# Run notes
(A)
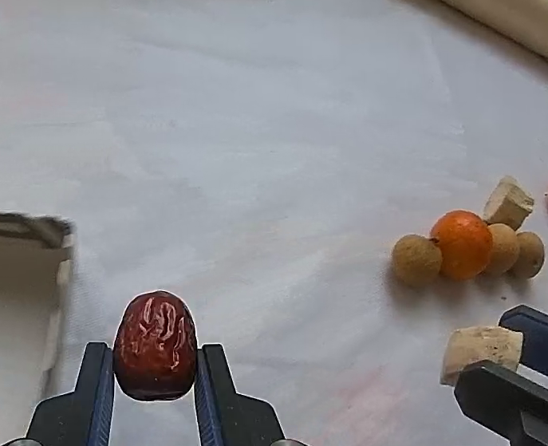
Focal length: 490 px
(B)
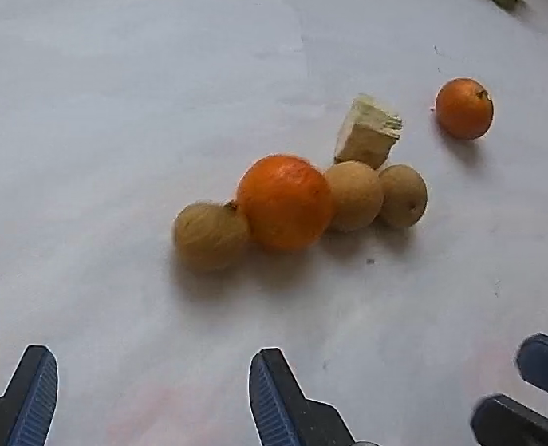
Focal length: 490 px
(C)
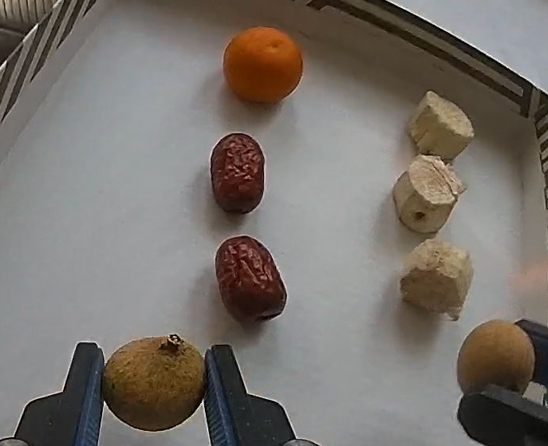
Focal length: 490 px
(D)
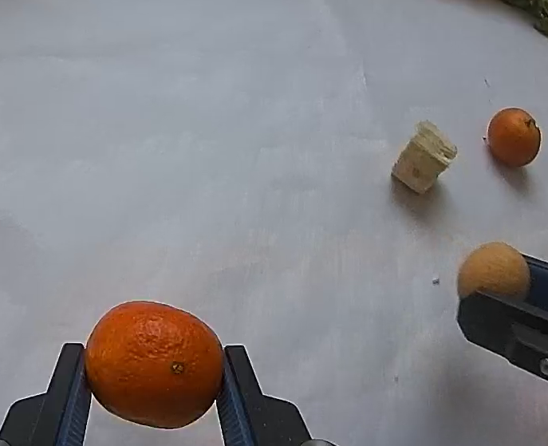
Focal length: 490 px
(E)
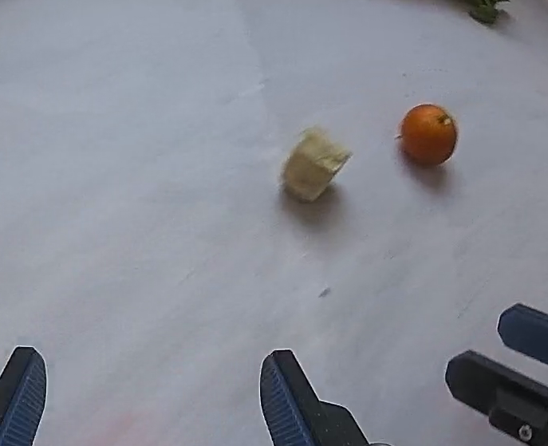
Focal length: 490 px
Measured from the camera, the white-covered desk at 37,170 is 19.6cm away.
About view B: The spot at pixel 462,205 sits 23.5cm from the camera.
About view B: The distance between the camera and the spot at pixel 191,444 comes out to 14.2cm.
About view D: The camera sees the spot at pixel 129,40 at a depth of 23.2cm.
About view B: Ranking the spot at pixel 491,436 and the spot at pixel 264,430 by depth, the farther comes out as the spot at pixel 491,436.
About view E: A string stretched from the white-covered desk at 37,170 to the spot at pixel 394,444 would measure 19.3cm.
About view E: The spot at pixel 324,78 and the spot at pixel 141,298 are 16.8cm apart.
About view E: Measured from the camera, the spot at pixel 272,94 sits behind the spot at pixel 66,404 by 10.4cm.
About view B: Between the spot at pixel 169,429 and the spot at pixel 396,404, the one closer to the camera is the spot at pixel 169,429.
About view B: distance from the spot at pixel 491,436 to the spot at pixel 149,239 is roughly 13.2cm
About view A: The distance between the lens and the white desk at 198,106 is 24.9cm.
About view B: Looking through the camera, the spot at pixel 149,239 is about 16.7cm away.
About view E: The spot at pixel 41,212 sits 18.7cm from the camera.
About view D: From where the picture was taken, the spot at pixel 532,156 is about 25.2cm away.
